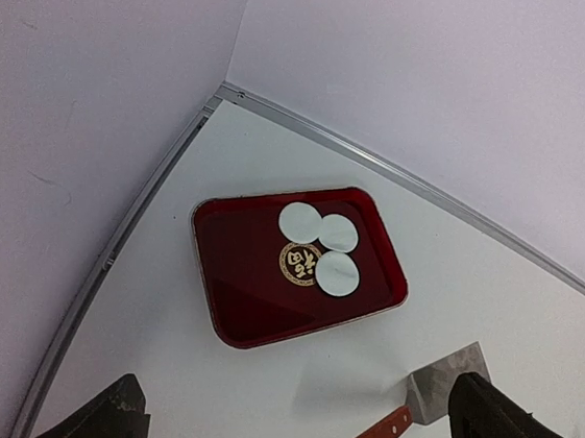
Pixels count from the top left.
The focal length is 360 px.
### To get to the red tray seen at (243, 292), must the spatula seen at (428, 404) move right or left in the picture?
left

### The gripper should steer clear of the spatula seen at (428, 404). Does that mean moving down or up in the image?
up

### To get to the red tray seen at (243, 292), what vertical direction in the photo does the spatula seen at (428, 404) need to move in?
up

